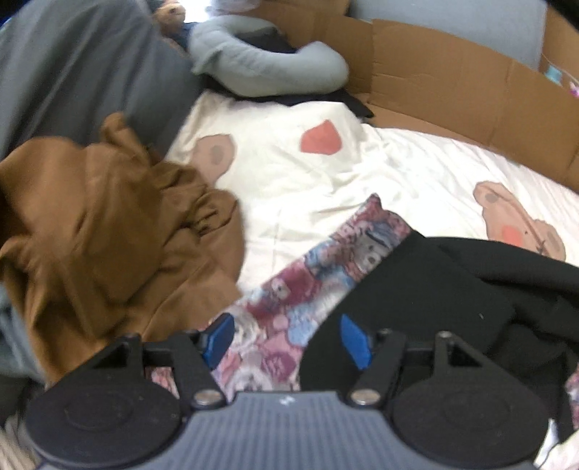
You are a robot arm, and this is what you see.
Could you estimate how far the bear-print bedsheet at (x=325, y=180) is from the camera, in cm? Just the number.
36.4
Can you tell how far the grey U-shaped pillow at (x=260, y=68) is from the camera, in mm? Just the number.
358
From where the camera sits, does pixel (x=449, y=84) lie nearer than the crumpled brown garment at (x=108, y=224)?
No
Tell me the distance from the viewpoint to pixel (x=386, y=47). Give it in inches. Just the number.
15.8
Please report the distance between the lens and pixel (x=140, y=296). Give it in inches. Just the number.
8.8
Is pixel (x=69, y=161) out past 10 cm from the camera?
Yes
